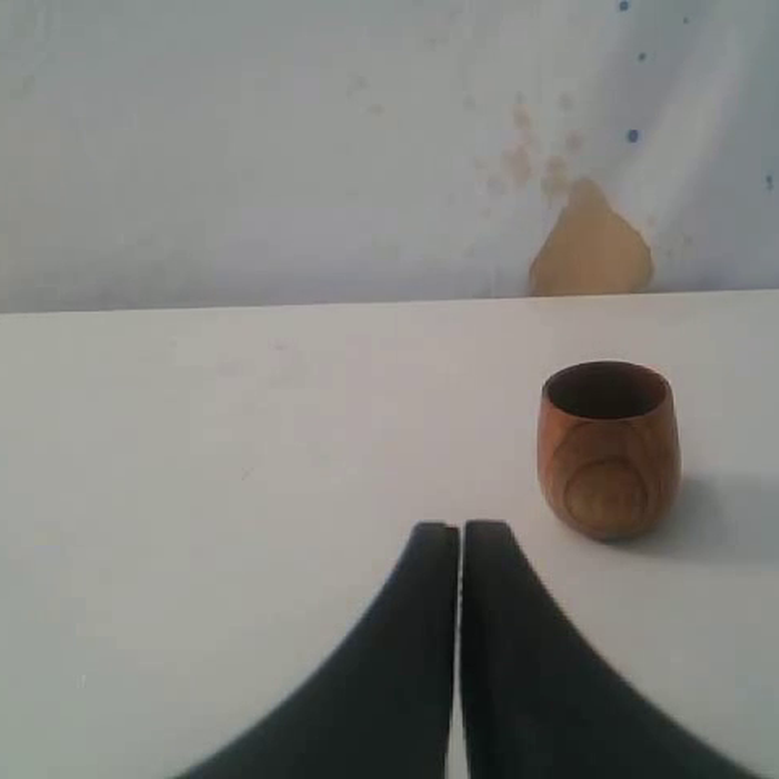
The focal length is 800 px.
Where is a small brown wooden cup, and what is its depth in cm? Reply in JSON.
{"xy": [609, 445], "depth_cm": 38.8}
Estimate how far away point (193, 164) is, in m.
0.769
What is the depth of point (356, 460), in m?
0.518
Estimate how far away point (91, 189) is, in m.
0.793
